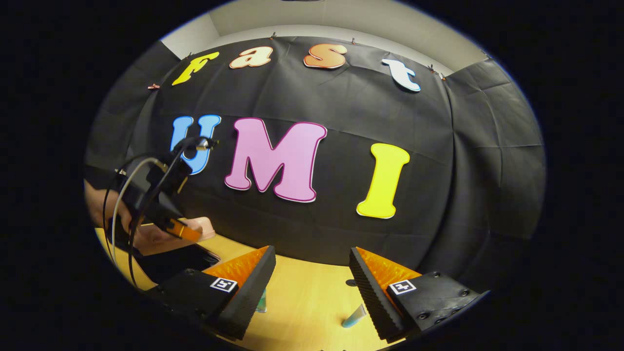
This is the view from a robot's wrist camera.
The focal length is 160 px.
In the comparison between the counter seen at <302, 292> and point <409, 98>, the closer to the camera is the counter seen at <302, 292>.
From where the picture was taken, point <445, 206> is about 20.1 in away.
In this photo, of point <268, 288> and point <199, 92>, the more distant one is point <199, 92>.
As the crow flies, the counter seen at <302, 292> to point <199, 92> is 42.4 in.
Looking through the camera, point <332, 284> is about 17.8 in away.
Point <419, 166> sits 20.1 in from the camera.
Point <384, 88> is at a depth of 19.9 in.
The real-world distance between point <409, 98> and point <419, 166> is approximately 13.9 in.
